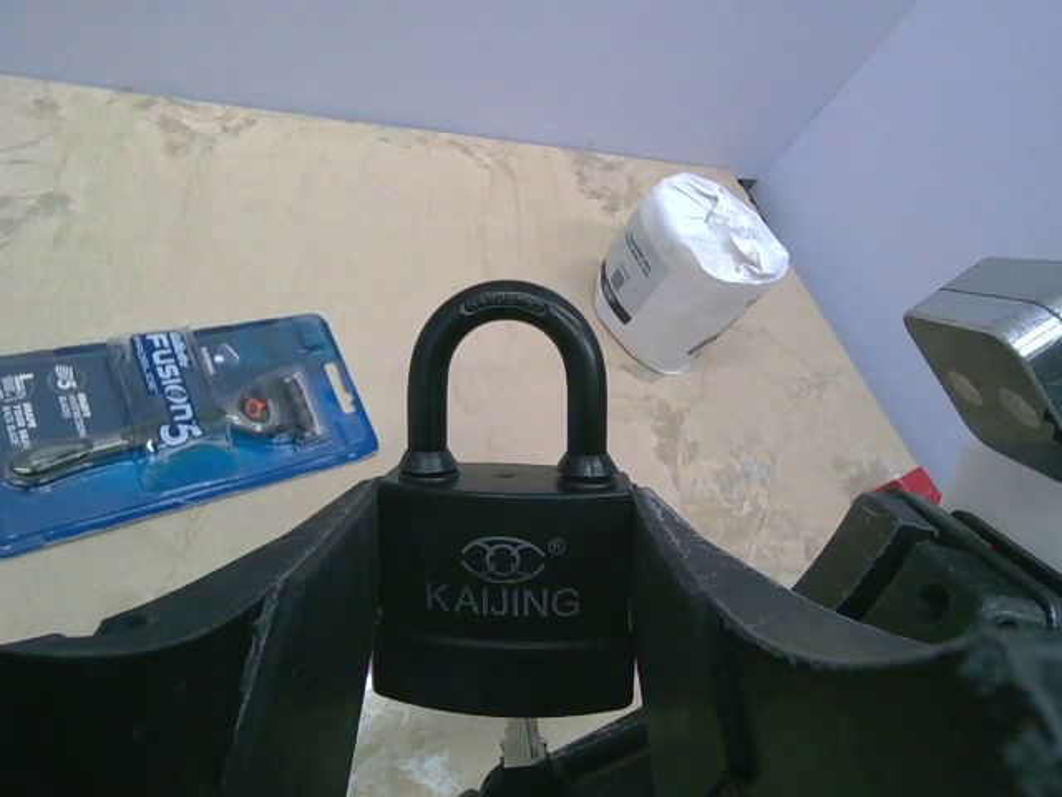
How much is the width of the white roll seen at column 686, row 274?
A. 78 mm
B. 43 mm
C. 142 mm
C
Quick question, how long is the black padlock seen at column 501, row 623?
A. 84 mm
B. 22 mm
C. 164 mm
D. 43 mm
A
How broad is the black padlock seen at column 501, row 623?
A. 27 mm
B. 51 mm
B
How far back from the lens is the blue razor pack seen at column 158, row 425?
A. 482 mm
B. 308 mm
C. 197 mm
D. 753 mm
B
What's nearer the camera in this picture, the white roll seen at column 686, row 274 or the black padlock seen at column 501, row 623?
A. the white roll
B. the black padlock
B
